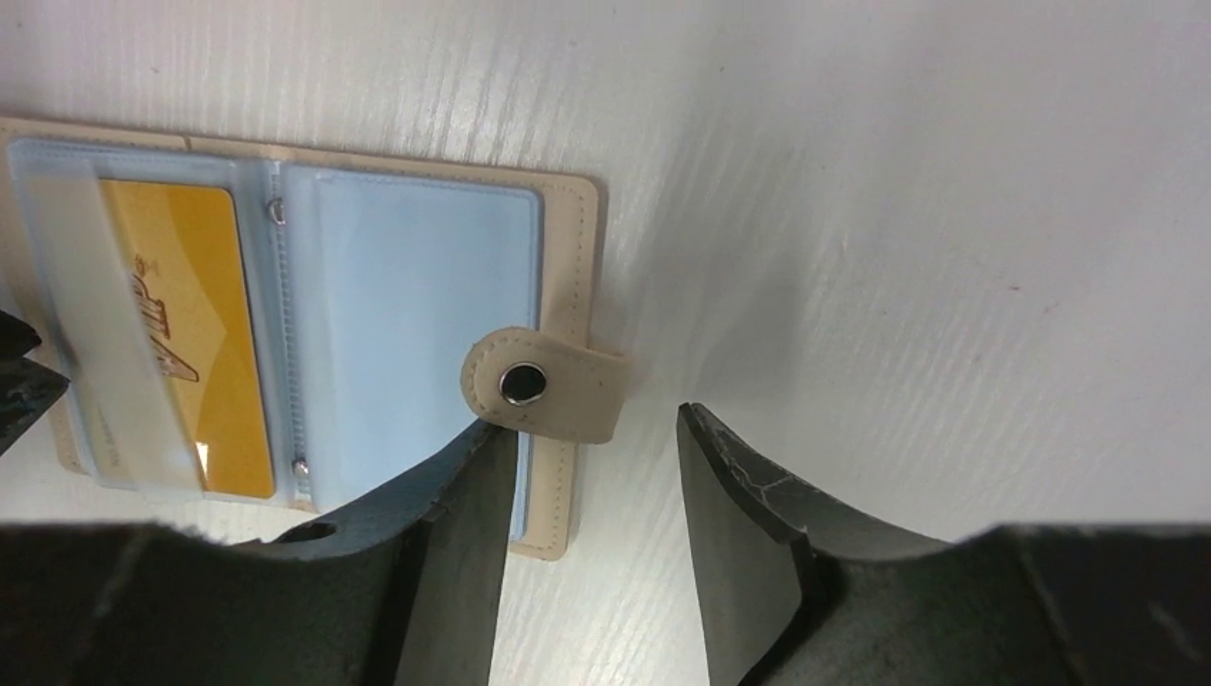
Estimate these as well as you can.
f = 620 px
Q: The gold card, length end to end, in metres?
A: 0.090 m
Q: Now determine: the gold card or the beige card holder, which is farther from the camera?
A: the gold card
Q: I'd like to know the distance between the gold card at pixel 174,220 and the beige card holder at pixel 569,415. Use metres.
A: 0.115 m
